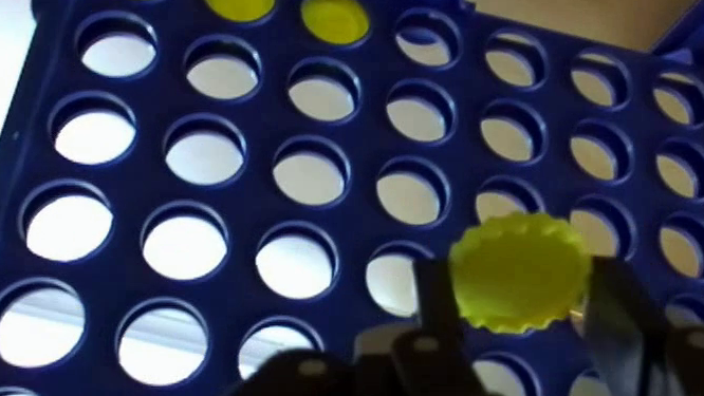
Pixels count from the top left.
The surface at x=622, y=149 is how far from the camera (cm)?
Approximately 29.1 centimeters.

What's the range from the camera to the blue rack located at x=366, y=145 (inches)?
Approximately 10.6 inches.

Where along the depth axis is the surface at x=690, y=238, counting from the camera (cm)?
Approximately 28.7 centimeters.

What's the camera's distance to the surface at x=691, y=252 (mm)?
Approximately 285 millimeters.

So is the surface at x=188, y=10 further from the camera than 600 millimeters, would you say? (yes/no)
No.

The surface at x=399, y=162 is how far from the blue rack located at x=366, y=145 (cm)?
Approximately 1.3 centimeters.

